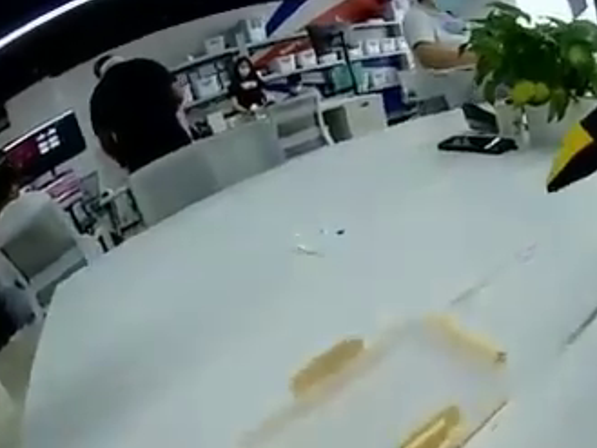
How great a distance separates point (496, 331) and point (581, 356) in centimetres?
7.1

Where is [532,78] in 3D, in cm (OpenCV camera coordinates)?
(42.7, -31.6, 61.8)

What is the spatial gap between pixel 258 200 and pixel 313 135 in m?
2.489

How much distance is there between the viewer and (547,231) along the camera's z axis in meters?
0.369

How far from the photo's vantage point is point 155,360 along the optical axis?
1.234 ft

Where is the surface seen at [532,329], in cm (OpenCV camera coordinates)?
(17.7, 7.3, 24.4)

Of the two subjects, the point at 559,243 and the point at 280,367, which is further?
the point at 559,243

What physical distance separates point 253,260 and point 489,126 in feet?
2.155

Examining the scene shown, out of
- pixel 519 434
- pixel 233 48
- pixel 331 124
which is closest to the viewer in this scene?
pixel 519 434

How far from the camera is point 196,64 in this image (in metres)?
5.331

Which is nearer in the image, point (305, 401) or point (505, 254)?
point (305, 401)

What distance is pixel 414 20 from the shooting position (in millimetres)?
1499

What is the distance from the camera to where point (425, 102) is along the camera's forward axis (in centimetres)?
153.6

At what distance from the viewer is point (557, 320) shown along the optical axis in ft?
0.797

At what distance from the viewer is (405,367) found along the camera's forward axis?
0.254 m

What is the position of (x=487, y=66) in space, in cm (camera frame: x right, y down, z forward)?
(37.8, -36.8, 71.7)

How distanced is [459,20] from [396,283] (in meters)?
1.677

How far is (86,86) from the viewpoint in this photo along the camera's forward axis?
458.7 cm

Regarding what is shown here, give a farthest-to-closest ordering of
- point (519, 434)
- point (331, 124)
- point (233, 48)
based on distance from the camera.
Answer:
point (233, 48) > point (331, 124) > point (519, 434)

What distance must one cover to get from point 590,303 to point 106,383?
49.0 cm

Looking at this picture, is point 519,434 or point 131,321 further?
point 131,321

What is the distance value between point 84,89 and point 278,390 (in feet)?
18.660

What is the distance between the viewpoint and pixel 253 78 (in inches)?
174.62
